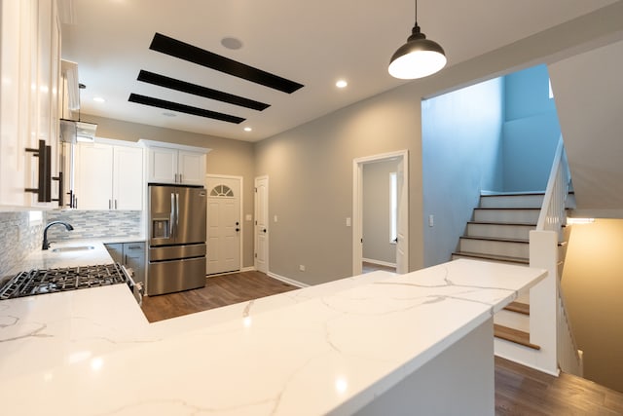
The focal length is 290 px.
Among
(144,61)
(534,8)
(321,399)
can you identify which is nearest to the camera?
(321,399)

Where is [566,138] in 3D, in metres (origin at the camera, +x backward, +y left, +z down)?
(-2.98, -2.63, -0.71)

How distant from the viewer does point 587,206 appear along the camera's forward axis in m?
3.51

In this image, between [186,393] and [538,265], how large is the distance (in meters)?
2.99

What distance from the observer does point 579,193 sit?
3.44 meters

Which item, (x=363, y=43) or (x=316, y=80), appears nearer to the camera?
(x=363, y=43)

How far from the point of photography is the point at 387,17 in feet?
7.69

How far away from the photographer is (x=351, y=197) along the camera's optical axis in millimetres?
4191

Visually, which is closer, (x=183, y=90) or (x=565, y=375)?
(x=565, y=375)

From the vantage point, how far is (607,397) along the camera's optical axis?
213 cm

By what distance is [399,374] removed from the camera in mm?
503

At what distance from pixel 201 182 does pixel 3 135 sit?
4.58 m

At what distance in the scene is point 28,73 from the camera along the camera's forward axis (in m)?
0.88

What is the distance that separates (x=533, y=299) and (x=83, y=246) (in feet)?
16.0

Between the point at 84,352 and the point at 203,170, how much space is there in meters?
4.46

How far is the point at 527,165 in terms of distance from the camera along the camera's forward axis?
5184 mm

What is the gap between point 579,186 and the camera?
11.0 ft

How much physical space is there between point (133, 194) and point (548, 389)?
5.51m

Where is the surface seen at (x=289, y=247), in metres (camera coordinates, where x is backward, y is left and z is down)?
(-5.36, 0.41, 0.74)

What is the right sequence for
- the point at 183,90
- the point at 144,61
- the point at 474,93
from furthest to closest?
1. the point at 474,93
2. the point at 183,90
3. the point at 144,61

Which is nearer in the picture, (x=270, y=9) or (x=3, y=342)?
(x=3, y=342)

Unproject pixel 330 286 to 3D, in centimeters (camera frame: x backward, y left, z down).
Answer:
(-170, -11, 46)

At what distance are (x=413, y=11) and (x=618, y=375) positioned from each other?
5198 mm
